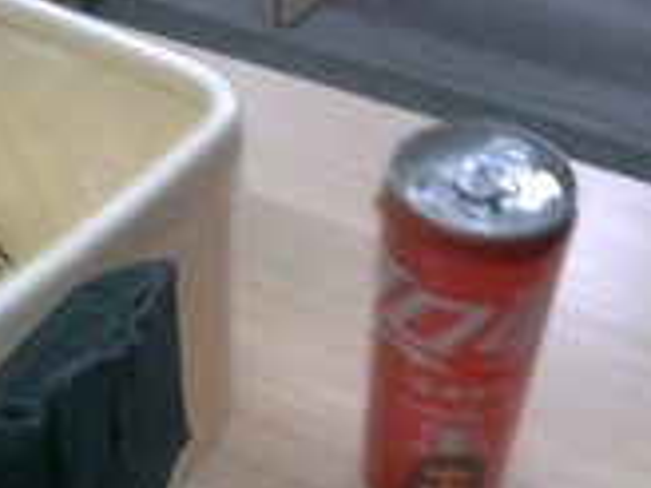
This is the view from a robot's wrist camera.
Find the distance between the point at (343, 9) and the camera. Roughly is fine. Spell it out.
One hundred ninety-nine centimetres
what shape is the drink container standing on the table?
tall cylinder
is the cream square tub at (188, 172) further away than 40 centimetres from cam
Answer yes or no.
No
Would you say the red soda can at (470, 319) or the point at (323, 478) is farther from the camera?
The point at (323, 478)
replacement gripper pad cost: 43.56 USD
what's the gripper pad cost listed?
43.56 USD
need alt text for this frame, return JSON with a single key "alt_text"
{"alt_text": "A red soda can on a light wood table beside a cream plastic tub"}
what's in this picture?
A slightly blurry close view of a red drink can on a light wood-look table, with a cream tub and a dark piece of material at the left.
